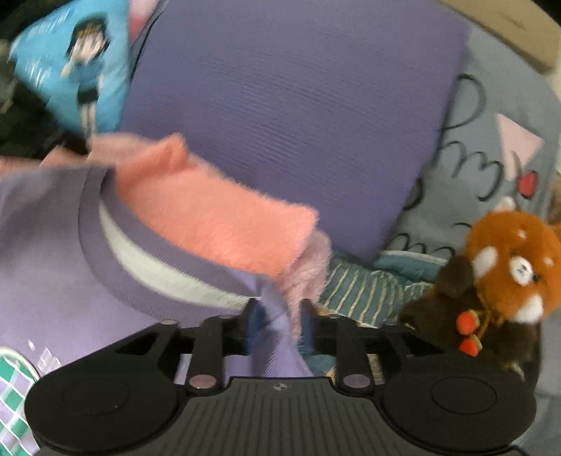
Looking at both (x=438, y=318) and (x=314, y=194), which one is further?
(x=314, y=194)

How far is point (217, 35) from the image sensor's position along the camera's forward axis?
0.29 m

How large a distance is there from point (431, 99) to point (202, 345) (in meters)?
0.35

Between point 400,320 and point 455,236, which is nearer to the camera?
point 400,320

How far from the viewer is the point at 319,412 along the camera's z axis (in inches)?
1.83

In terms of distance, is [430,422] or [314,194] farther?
[314,194]

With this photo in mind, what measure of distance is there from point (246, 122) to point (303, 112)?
80 millimetres

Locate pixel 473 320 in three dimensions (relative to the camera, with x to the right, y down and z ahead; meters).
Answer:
(0.183, 0.073, 0.189)

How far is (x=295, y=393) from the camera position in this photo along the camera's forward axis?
0.174ft

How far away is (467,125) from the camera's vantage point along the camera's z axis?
0.28 metres

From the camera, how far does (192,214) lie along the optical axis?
187 millimetres

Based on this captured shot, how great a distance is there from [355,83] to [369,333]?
308mm

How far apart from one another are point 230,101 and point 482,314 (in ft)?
1.34

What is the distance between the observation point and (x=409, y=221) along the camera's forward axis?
35.5 centimetres

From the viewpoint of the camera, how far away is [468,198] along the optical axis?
0.31 m

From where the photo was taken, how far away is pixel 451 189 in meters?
0.32

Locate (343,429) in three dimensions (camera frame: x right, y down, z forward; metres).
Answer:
(0.012, 0.037, 0.041)
